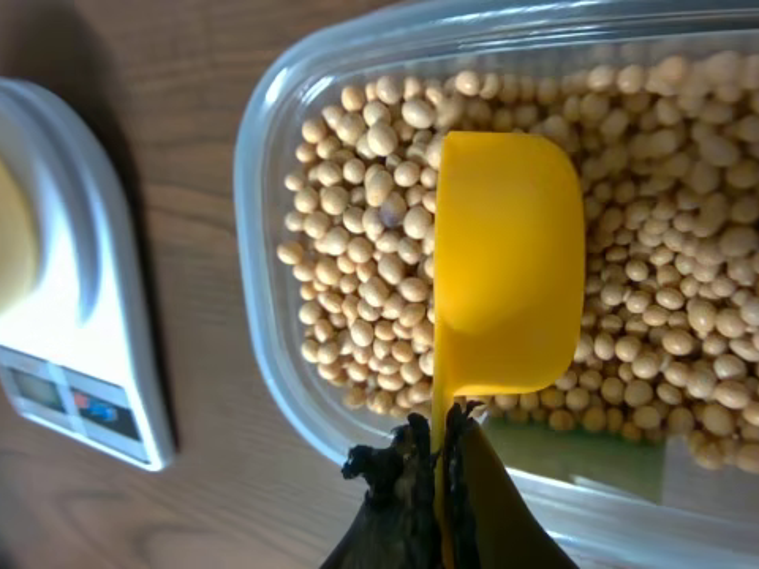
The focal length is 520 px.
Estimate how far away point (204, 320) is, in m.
0.269
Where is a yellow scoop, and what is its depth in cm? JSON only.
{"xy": [511, 261], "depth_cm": 10.1}
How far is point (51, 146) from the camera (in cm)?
24.3
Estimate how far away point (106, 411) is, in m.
0.302
